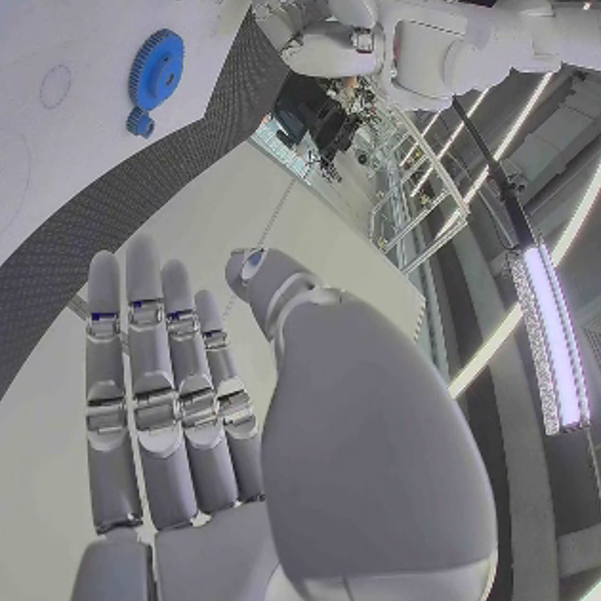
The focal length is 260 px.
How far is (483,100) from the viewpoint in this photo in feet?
9.721

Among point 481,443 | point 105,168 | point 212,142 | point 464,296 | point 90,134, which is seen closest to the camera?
point 90,134

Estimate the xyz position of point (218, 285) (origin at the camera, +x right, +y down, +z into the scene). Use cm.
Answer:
(-39.1, -6.4, 120.3)

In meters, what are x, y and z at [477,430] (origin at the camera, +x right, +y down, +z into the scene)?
(1.569, 0.848, 1.829)

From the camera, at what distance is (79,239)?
0.693 feet

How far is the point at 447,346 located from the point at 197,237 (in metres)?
2.485

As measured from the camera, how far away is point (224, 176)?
1200mm

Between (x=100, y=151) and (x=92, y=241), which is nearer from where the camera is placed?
(x=100, y=151)

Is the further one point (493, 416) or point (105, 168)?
point (493, 416)

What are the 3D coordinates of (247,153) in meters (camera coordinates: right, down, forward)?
(-0.262, -0.603, 1.234)

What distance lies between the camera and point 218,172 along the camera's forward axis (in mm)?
1188

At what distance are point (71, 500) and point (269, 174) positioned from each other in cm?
151.5

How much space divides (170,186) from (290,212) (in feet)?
3.187

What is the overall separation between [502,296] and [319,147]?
2062mm

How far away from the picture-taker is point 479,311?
90.84 inches

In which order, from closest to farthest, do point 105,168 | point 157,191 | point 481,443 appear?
1. point 105,168
2. point 157,191
3. point 481,443

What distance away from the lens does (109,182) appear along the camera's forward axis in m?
0.221

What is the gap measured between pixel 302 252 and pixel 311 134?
98.7 cm

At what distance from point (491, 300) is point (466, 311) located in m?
0.294

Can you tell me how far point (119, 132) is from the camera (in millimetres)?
188

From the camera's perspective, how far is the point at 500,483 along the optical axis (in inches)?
56.37

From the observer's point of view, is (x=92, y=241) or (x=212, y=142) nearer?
(x=92, y=241)

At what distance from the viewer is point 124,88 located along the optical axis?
6.34 inches
